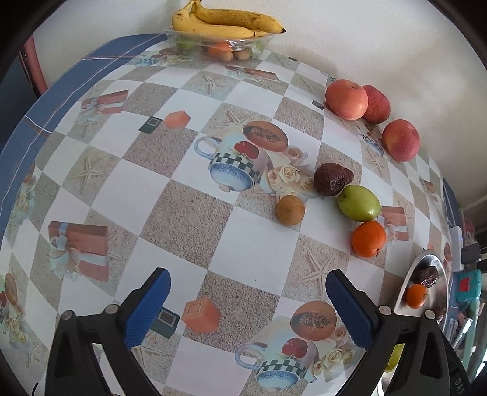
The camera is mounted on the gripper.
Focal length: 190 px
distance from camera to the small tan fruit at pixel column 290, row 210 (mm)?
156 millimeters.
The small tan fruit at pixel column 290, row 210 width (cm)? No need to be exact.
3 centimeters, roughly.
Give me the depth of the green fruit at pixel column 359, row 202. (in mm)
Approximately 162 millimeters.
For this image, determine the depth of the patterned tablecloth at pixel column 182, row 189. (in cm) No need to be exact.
Roughly 17 centimeters from the viewpoint.
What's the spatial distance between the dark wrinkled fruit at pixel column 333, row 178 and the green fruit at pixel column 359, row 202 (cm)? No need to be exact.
Around 4 centimeters.
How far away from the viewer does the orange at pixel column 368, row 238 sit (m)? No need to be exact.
Approximately 0.15 meters.
